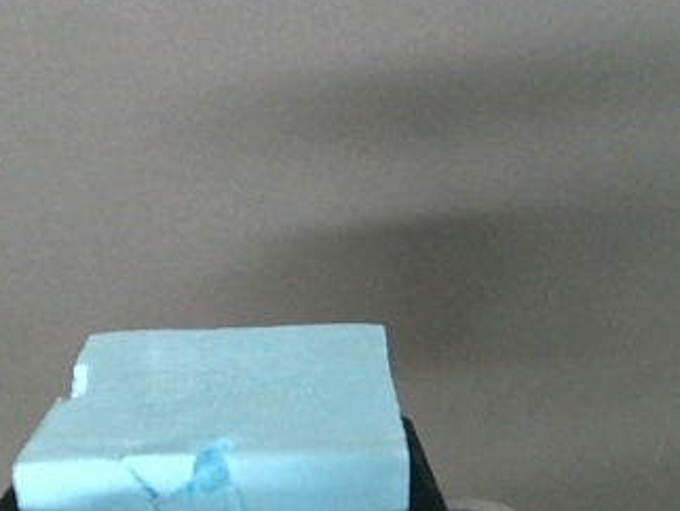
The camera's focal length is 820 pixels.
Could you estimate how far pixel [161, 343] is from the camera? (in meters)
Somewhere near 0.156m.

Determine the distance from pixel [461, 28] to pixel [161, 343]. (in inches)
8.2in or so.

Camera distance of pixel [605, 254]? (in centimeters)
Roughly 35.1cm from the viewpoint.

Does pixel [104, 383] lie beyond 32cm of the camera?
No.

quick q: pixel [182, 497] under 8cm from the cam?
No.

